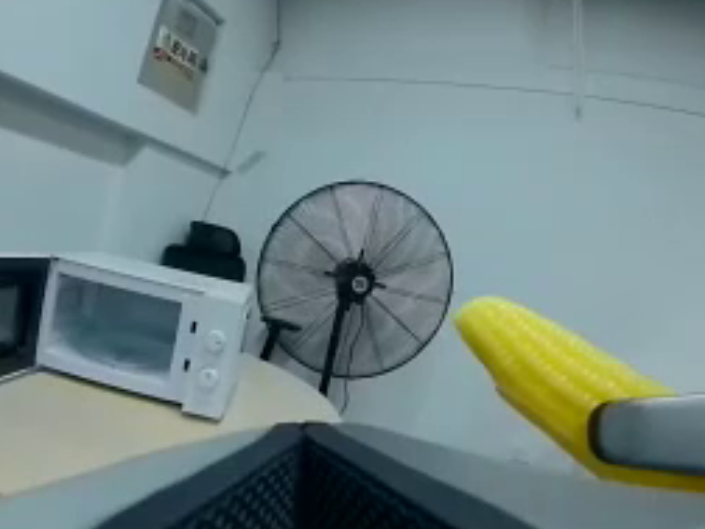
[request] Width of the fan at pixel (353, 267) greater than 0.3 m?
[reply] Yes
[request] Find the depth of the fan at pixel (353, 267). Give it in metres.
[reply] Approximately 1.66 m
